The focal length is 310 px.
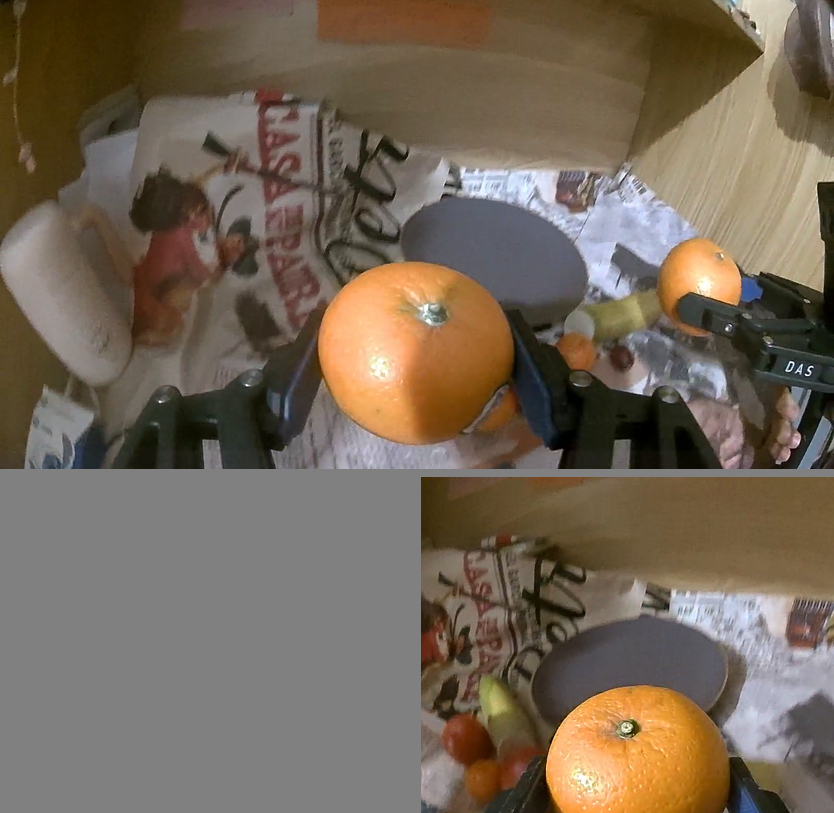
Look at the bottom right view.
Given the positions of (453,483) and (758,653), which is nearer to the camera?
(758,653)

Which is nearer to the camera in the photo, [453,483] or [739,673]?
[739,673]

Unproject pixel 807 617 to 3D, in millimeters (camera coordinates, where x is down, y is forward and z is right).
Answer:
(-44, 356, 236)

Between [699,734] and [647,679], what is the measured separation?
21.0cm

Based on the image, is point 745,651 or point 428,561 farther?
point 428,561

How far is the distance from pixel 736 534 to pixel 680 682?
0.681 feet

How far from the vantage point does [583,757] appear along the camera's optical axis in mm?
86

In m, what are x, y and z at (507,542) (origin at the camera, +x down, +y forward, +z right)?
(-0.161, 0.430, -0.181)

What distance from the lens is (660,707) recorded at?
9.5 centimetres

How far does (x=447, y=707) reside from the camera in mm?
311

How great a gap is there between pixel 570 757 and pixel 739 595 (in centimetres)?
35.8

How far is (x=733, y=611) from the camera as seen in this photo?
1.287ft

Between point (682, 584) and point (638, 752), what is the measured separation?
35.6 cm

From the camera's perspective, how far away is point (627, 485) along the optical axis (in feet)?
1.187

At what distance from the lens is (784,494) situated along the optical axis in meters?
0.302

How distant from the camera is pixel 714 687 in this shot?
0.259m

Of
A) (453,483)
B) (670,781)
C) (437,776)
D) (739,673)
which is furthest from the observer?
(453,483)

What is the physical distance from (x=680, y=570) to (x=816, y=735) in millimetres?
271

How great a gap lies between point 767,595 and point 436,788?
43.4 centimetres

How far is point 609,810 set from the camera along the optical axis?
0.252 feet

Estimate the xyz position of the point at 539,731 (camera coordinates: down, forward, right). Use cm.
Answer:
(7.7, 26.6, -8.2)

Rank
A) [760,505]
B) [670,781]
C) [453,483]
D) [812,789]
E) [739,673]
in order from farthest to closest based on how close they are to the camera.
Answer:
[453,483]
[760,505]
[739,673]
[812,789]
[670,781]

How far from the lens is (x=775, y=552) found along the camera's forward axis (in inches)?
13.60
